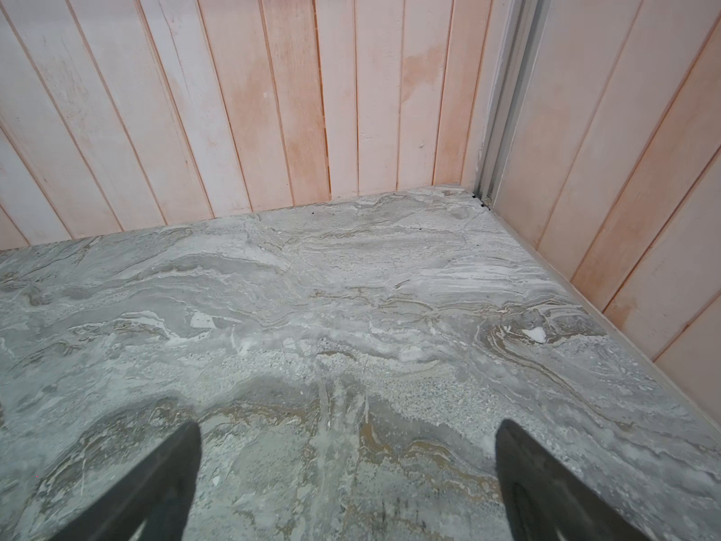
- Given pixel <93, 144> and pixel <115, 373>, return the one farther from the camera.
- Pixel <93, 144>.
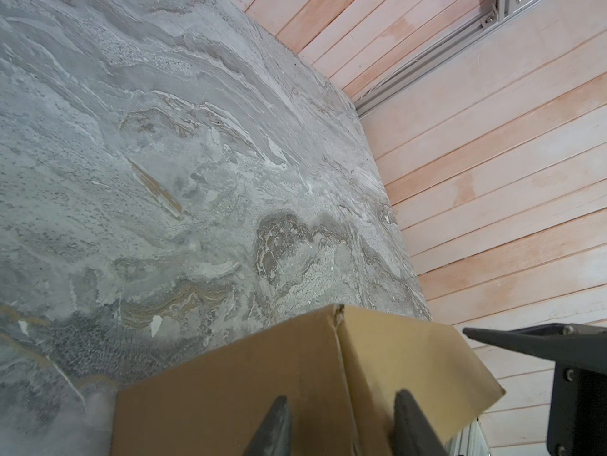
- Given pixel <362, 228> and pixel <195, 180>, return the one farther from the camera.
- Pixel <362, 228>.
